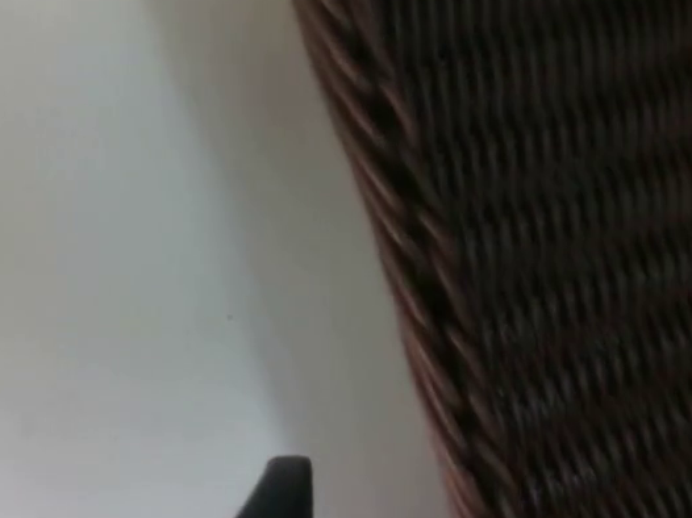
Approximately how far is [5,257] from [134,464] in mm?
63

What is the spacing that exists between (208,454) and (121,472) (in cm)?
2.3

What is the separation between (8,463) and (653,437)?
184mm

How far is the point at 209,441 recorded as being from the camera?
0.219 meters

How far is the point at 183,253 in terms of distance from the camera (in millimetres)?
219

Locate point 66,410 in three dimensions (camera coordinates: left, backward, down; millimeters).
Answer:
(73, -209, 40)

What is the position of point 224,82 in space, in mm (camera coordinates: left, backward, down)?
(34, -225, -49)

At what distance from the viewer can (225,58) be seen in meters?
0.225

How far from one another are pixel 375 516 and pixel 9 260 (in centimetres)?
12.3

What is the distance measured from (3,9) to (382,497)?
167 millimetres

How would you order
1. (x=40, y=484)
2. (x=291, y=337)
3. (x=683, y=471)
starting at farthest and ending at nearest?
(x=683, y=471) > (x=291, y=337) > (x=40, y=484)

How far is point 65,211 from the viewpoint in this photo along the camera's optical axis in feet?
0.693

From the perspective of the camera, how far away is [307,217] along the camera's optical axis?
9.04 inches

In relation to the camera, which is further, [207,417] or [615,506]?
[615,506]

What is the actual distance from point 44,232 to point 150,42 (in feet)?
0.191

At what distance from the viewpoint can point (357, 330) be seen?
0.232 m

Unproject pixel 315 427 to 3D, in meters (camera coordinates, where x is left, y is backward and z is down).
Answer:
(0.009, -0.228, 0.048)

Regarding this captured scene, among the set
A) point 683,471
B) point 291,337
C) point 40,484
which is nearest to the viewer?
point 40,484

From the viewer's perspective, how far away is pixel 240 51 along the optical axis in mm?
227

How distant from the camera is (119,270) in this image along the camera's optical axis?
21.4 centimetres

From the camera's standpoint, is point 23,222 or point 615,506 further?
point 615,506

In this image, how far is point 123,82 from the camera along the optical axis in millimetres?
217
